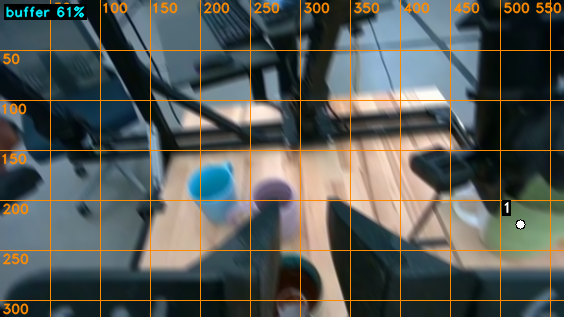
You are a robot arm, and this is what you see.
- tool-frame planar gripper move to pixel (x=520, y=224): right: 251 mm, down: 118 mm
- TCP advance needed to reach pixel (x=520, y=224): 168 mm
